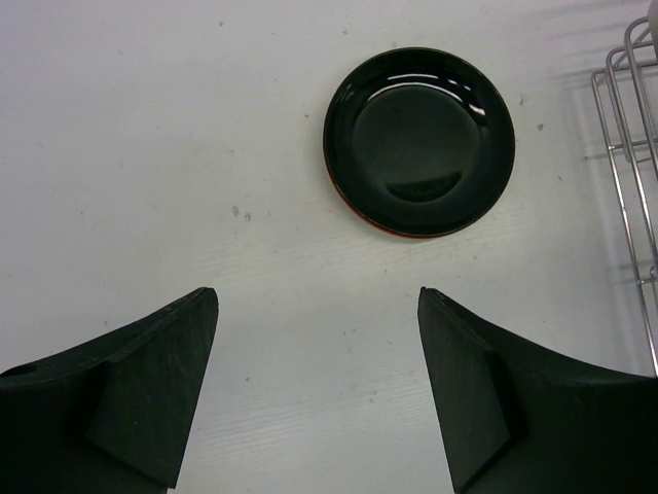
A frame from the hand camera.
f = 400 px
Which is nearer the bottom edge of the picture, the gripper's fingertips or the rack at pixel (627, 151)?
The gripper's fingertips.
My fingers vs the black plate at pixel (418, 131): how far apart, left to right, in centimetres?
8 cm to the right.
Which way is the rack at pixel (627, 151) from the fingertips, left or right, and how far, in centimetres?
25 cm to the right.
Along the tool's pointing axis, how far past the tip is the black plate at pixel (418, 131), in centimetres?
20 cm.
